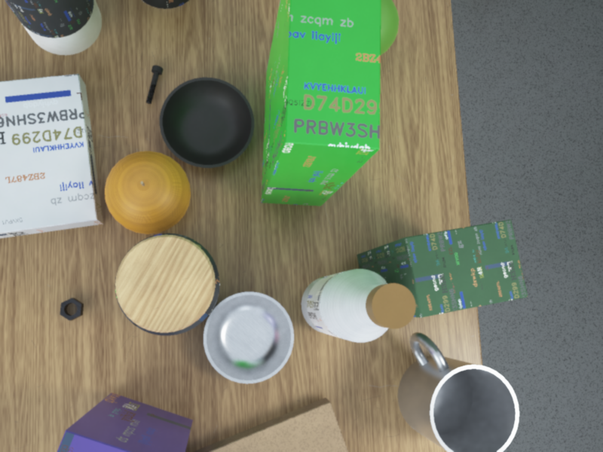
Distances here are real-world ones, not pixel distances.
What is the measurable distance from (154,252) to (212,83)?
0.217 m

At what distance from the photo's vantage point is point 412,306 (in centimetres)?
38.0

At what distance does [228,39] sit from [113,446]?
0.429 m

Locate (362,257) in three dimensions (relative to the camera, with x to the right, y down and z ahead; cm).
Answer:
(6.4, 3.2, 59.2)

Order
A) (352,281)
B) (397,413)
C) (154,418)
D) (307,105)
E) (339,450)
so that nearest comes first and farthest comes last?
(307,105)
(352,281)
(154,418)
(339,450)
(397,413)

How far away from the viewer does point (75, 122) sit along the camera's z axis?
1.849 ft

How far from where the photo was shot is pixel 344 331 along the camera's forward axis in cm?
45.4

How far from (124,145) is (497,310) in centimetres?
128.4

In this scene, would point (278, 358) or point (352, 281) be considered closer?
point (352, 281)

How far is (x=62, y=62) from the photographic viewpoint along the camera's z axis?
0.601 m

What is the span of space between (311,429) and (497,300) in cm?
22.7

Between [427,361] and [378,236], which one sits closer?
[427,361]

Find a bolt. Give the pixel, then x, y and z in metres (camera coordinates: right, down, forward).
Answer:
(156, 74), at (-0.153, -0.160, 0.604)

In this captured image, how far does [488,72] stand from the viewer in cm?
169.4

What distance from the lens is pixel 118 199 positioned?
1.718ft

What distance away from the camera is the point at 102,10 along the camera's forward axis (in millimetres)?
614

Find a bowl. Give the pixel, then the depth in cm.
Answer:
[248, 337], 58.6 cm

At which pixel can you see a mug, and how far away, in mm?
(460, 403), 607 mm

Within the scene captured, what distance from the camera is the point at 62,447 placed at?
1.295ft

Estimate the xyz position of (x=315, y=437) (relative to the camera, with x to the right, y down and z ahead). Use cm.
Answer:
(1.4, 20.6, 55.9)
